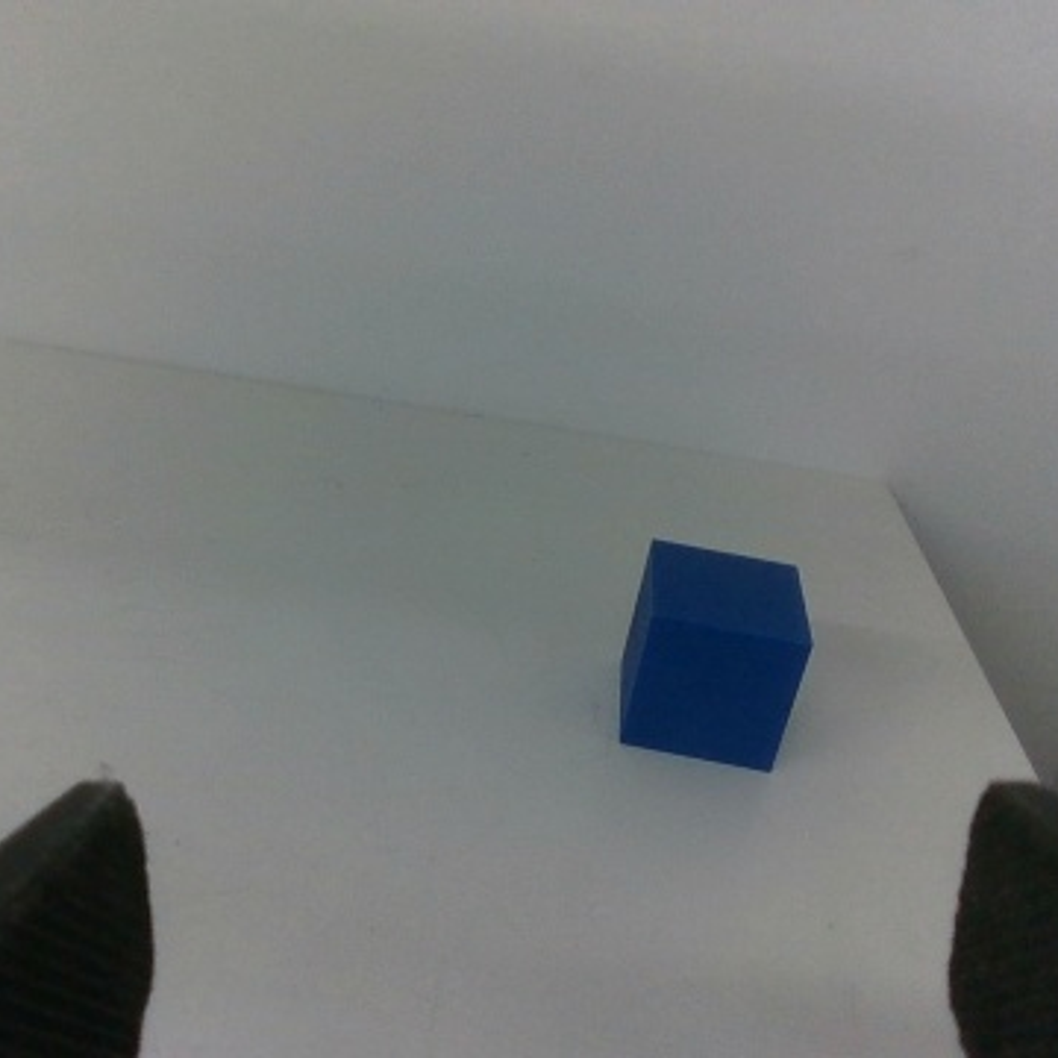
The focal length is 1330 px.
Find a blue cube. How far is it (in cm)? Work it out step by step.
Location: (715, 656)
Opposite edges: (697, 757), (735, 555)
Size in the image = sqrt((735 - 697)^2 + (757 - 555)^2) = 206 px
Actual size ≈ 6.5 cm
Depth = focal length * actual size / size in the image = 1330 * 6.5 / 206 = 42.0 cm
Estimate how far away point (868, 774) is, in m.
0.445
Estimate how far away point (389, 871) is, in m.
0.367
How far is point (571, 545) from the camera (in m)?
0.548
